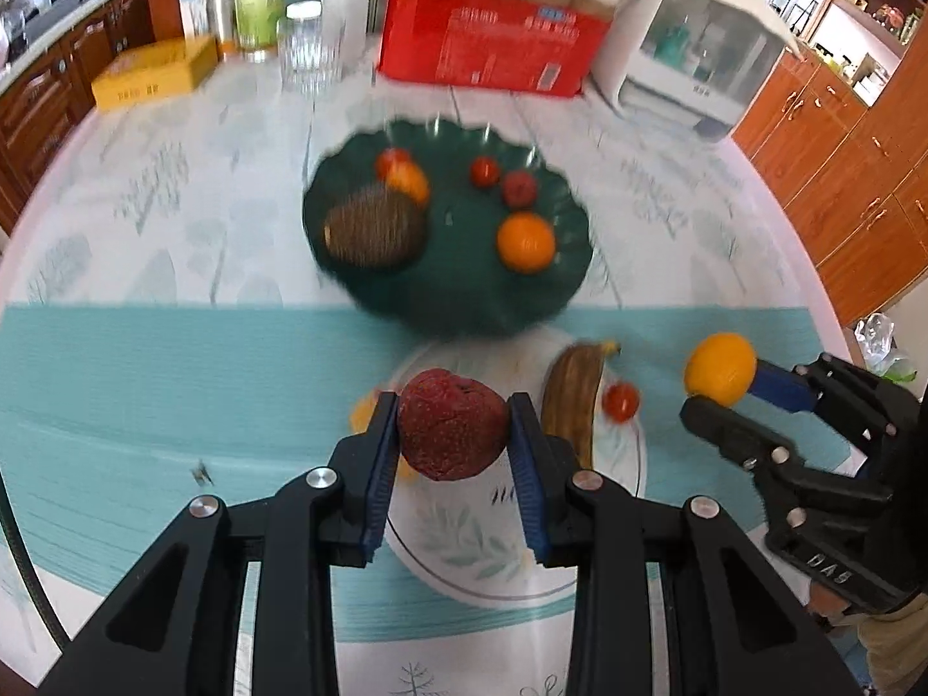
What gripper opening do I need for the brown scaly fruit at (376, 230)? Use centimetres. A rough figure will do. I'd say 7 centimetres.
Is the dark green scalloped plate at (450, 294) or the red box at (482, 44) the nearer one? The dark green scalloped plate is the nearer one.
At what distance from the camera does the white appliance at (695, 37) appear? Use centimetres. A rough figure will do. The depth is 38 centimetres.
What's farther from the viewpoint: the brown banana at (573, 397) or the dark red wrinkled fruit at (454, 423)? I think the brown banana.
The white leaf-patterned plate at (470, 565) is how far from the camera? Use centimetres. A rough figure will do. About 21 centimetres.
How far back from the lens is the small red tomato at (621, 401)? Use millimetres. 255 millimetres from the camera.
